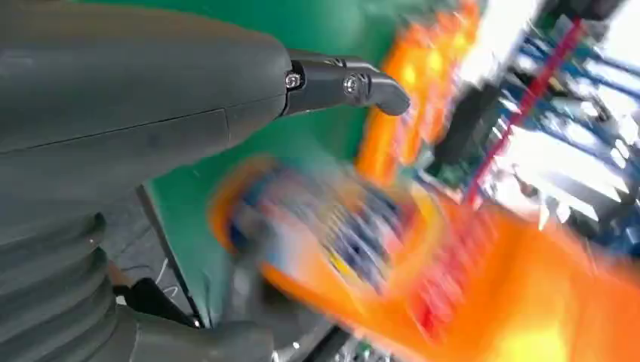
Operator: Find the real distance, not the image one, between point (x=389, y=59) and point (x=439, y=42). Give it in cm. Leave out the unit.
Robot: 8
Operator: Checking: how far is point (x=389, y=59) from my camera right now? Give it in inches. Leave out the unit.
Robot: 18
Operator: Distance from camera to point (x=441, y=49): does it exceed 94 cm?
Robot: No.
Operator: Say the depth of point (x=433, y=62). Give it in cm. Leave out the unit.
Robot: 48
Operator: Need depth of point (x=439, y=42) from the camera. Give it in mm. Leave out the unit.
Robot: 469
